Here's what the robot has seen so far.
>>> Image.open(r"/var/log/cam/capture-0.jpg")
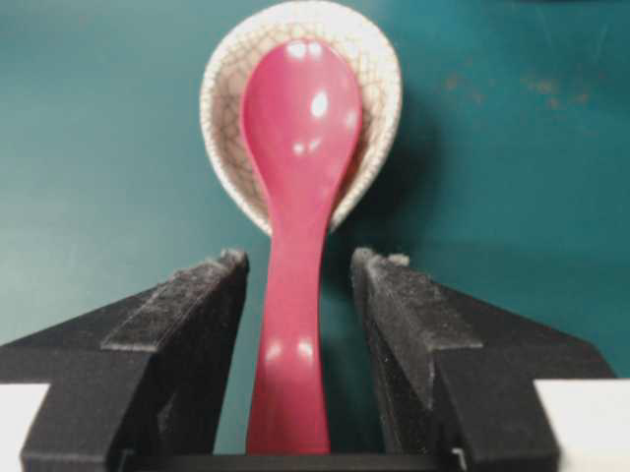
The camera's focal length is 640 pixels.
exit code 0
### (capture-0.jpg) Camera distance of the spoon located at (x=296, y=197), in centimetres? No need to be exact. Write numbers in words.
nineteen centimetres

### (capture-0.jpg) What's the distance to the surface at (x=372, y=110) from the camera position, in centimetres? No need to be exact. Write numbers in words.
twenty-one centimetres

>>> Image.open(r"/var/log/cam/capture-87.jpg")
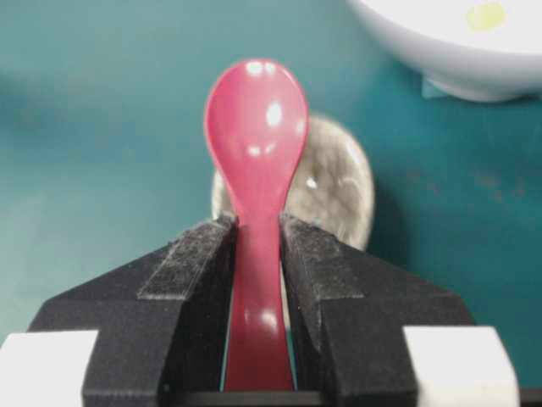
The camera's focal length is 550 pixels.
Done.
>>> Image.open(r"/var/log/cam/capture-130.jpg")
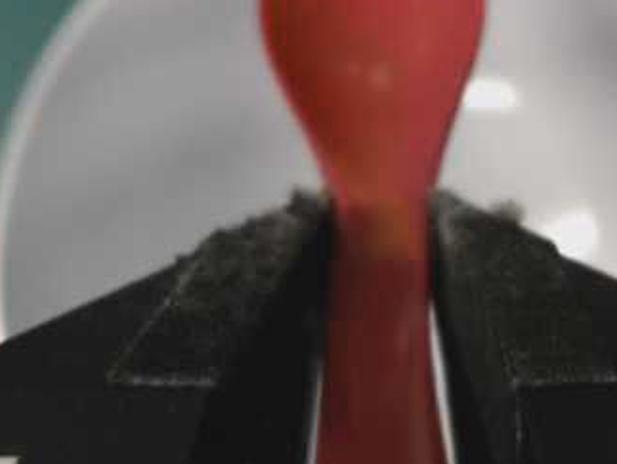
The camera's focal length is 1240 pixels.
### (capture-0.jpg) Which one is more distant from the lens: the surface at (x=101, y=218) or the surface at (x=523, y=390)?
the surface at (x=101, y=218)

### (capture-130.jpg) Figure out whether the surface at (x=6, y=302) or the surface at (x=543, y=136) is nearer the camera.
the surface at (x=6, y=302)

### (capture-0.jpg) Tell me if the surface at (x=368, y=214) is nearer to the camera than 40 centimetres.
yes

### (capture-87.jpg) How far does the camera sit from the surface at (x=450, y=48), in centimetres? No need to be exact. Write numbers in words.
nineteen centimetres

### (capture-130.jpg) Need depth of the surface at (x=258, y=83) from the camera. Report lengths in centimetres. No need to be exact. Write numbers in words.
twenty-seven centimetres

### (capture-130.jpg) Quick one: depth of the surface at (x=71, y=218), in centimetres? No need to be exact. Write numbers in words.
twenty-five centimetres

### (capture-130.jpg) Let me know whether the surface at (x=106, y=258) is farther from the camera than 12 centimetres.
yes

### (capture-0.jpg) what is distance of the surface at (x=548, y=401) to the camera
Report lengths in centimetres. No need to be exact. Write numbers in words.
eight centimetres

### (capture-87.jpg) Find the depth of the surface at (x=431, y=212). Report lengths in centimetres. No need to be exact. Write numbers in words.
twenty-three centimetres

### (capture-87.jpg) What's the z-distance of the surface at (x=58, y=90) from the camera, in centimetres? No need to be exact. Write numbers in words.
thirty centimetres

